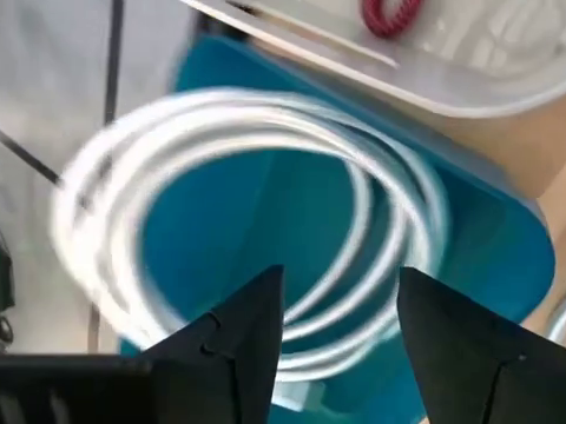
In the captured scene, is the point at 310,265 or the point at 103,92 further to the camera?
the point at 103,92

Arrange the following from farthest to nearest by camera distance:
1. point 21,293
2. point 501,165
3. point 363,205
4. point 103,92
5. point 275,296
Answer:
point 21,293 → point 103,92 → point 363,205 → point 501,165 → point 275,296

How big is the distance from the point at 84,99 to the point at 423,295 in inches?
76.12

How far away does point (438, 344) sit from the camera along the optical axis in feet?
0.25

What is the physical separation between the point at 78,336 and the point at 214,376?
282.4 centimetres

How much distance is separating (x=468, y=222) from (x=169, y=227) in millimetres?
137

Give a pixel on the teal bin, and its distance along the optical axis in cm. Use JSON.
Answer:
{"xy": [489, 252], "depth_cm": 14.5}

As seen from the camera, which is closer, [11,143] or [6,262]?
[11,143]

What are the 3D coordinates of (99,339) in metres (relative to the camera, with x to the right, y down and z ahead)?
(-1.081, 0.758, 2.298)

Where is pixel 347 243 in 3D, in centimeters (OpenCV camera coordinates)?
(3.0, 1.5, 17.8)

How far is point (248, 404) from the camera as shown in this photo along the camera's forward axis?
0.221ft

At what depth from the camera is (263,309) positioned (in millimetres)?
77

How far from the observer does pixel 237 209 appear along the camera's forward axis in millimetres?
206

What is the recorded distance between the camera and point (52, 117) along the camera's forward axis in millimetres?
1898

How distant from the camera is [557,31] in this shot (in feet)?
0.40

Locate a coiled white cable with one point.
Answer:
[243,212]

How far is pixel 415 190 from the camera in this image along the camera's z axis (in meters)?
0.14

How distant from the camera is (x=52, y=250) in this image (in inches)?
90.74

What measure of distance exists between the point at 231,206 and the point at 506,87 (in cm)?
13.5
